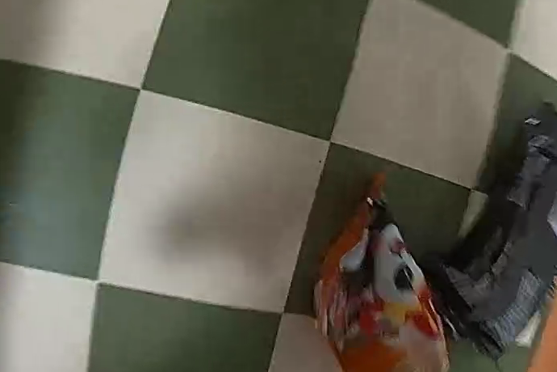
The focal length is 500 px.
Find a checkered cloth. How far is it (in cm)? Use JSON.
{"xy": [201, 19], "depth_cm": 15.1}
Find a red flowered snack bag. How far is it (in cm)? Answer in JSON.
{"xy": [376, 311], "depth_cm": 17.0}
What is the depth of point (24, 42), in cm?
12.7
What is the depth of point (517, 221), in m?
0.212
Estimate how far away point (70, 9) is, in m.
0.131
